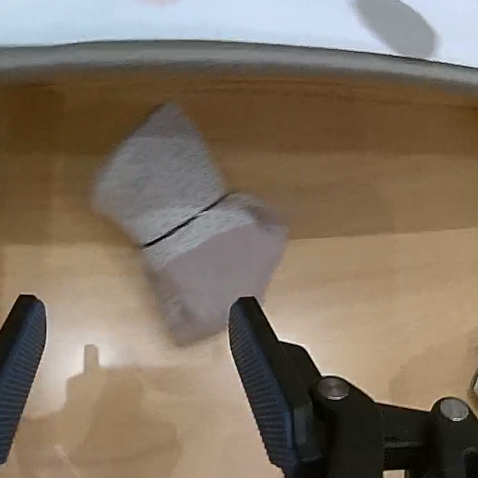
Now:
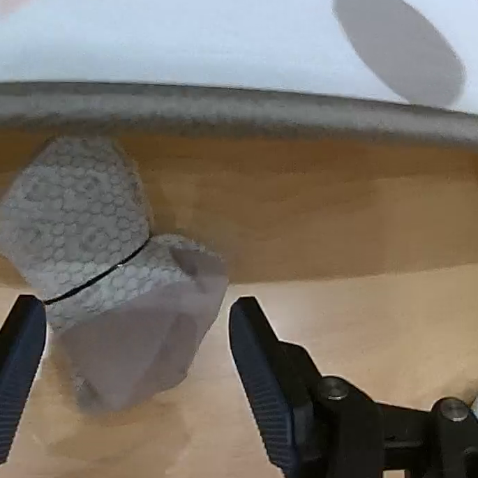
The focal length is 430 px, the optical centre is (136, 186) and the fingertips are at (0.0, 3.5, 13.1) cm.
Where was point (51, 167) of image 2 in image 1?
[150, 137]
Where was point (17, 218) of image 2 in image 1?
[121, 178]
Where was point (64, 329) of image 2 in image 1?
[164, 263]
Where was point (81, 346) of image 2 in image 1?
[177, 275]
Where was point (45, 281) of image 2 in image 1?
[146, 226]
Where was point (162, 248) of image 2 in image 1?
[237, 200]
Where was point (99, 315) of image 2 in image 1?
[191, 251]
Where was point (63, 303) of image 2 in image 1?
[163, 242]
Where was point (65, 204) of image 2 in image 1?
[162, 164]
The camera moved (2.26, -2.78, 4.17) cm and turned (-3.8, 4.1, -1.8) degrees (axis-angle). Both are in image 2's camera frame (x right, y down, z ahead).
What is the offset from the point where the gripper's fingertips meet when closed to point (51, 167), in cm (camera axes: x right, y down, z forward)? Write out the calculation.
In image 1: (150, 137)
Lens distortion: small
Without the rotation = (150, 137) rotated by (3.8, -4.1, 1.8) degrees = (121, 108)
Shift in x = 121 - 51 = 70 px
Pixels from centre = 121 - 136 = -15 px
Depth = (focal length · move right - pixels from centre · move ahead) / shift = (430 · 2.26 - (-15) · 4.17) / 70 = (971.8 - (-62.55)) / 70 = 1034.35 / 70 = 14.8 cm
Right of the camera = (x - centre x) · depth / focal length = (51 - 136) · 14.8 / 430 = -2.9 cm
Down from the camera = (y - centre y) · depth / focal length = (167 - 186) · 14.8 / 430 = -0.7 cm
From the fingertips = (right, down, depth) - fingertips = (-2.9, -0.7, 14.8) - (0.0, 3.5, 13.1) = (-2.9, -4.2, 1.7) cm
Is that point where the fingertips would close? no
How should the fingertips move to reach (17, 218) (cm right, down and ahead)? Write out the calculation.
In image 1: (121, 178)
Lens distortion: small
Without the rotation = (121, 178) rotated by (3.8, -4.1, 1.8) degrees = (91, 148)
Shift in x = 91 - 17 = 74 px
Pixels from centre = 91 - 136 = -45 px
Depth = (focal length · move right - pixels from centre · move ahead) / shift = (430 · 2.26 - (-45) · 4.17) / 74 = (971.8 - (-187.65)) / 74 = 1159.45 / 74 = 15.7 cm
Right of the camera ≈ -4.5 cm
Down from the camera ≈ 1.2 cm
From the fingertips = (right, down, depth) - fingertips = (-4.5, 1.2, 15.7) - (0.0, 3.5, 13.1) = (-4.5, -2.3, 2.6) cm
Is that point where the fingertips would close? no
